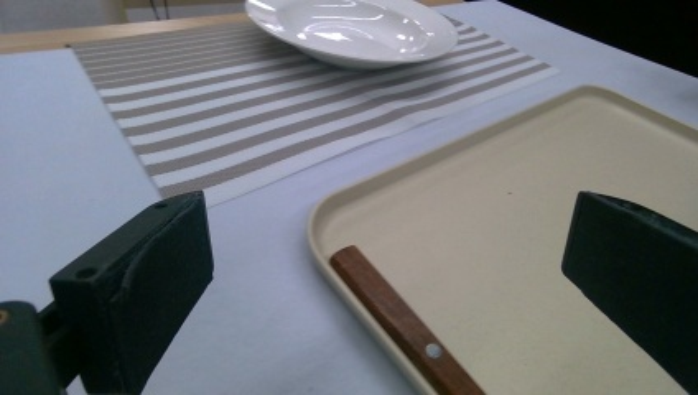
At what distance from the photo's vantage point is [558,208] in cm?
24.0

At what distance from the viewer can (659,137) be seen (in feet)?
1.083

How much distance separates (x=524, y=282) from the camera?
19.2 cm

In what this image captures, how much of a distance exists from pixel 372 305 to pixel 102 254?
11.6cm

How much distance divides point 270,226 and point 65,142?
145 millimetres

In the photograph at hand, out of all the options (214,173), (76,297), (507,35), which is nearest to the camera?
(76,297)

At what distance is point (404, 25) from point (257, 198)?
0.298 metres

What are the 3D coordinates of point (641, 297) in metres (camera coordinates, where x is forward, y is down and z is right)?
(0.074, 0.021, 0.061)

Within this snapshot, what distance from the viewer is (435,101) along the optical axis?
12.94 inches

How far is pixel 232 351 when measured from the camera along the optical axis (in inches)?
5.76

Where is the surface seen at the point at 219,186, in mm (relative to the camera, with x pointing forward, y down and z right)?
(211, -7, -77)

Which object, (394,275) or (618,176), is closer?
(394,275)

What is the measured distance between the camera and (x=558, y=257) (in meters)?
0.208

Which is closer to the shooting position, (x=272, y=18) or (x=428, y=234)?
(x=428, y=234)

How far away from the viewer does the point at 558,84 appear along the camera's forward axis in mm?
402

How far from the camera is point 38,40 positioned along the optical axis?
0.351 m

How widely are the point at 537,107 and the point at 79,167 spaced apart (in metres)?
0.354
